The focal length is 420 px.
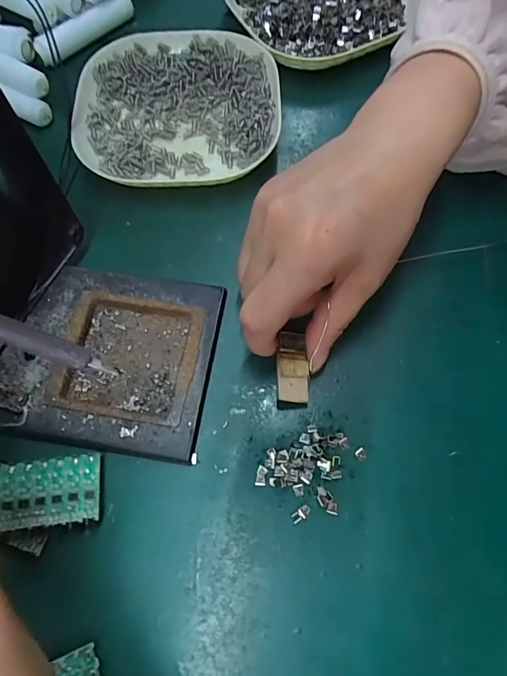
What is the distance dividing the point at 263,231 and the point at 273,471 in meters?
0.121

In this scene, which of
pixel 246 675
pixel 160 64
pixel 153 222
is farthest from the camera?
pixel 160 64

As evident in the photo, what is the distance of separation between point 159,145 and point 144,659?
304mm

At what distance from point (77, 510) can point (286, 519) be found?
103 millimetres

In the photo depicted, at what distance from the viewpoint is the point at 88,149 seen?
11.55 inches

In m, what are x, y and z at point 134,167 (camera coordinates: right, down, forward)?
(-0.081, -0.117, 0.288)

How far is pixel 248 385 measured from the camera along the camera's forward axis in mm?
239

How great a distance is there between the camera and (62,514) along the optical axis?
20.5 cm

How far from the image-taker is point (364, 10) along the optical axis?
1.084 ft

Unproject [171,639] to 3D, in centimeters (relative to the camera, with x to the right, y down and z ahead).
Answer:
(-3.8, 14.0, 19.5)

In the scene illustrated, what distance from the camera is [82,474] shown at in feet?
0.701

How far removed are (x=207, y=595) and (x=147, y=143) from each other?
0.285 metres

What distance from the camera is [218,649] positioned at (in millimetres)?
192

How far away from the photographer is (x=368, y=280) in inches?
8.28

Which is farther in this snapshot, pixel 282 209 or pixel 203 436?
pixel 203 436

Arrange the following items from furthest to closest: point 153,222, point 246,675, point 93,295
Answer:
point 153,222 > point 93,295 > point 246,675

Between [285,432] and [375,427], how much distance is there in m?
0.049

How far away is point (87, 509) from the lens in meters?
0.206

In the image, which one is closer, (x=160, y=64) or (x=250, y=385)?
(x=250, y=385)

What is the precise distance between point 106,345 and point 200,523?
0.113m

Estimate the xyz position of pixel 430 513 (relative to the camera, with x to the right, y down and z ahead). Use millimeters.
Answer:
(90, 89, 213)

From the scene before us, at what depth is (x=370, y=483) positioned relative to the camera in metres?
0.218
